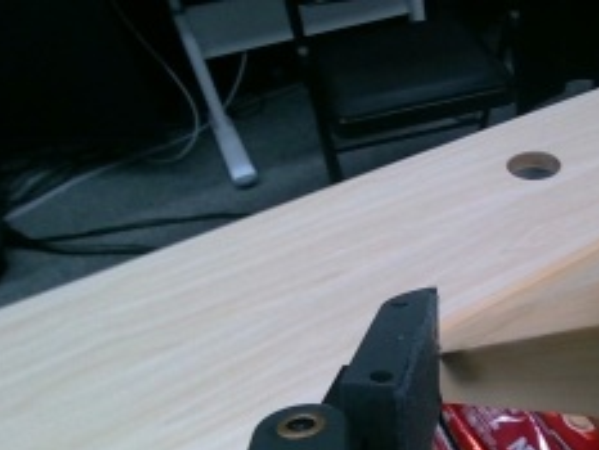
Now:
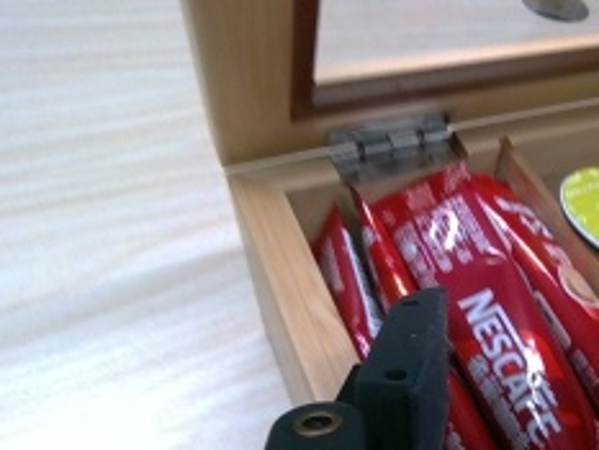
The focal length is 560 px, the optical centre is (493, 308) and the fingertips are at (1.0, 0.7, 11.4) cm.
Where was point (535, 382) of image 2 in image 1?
out of view
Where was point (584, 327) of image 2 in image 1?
[583, 446]
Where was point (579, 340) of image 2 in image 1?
out of view
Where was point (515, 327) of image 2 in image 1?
out of view
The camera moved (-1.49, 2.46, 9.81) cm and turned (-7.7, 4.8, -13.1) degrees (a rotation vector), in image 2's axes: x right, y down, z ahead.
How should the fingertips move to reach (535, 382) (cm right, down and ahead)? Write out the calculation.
Same point in image 1: out of view, so can't triangulate
Depth by eye ≈ 11.6 cm
Right of the camera = (x - centre x) · depth / focal length = (535 - 493) · 11.6 / 560 = 0.9 cm
Down from the camera = (y - centre y) · depth / focal length = (382 - 308) · 11.6 / 560 = 1.5 cm
From the fingertips = (right, down, depth) - fingertips = (0.9, 1.5, 11.6) - (1.0, 0.7, 11.4) = (-0.1, 0.8, 0.2) cm
Is that point where the fingertips would close? yes
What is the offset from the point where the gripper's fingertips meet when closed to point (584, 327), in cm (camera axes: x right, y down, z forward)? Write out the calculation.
Same point in image 1: (583, 446)
Lens distortion: small
Corrected for the turn = (583, 446) rotated by (7.7, -4.8, 13.1) degrees = (510, 379)
Disparity in x = 510 - 584 = -74 px
Pixels from centre = 510 - 493 = 17 px
Depth = (focal length · move right - pixels from centre · move ahead) / disparity = (560 · (-1.49) - 17 · 9.81) / (-74) = (-834.4 - 166.77) / (-74) = -1001.17 / (-74) = 13.5 cm
Right of the camera = (x - centre x) · depth / focal length = (584 - 493) · 13.5 / 560 = 2.2 cm
Down from the camera = (y - centre y) · depth / focal length = (327 - 308) · 13.5 / 560 = 0.5 cm
From the fingertips = (right, down, depth) - fingertips = (2.2, 0.5, 13.5) - (1.0, 0.7, 11.4) = (1.2, -0.2, 2.1) cm
Is that point where the fingertips would close? no
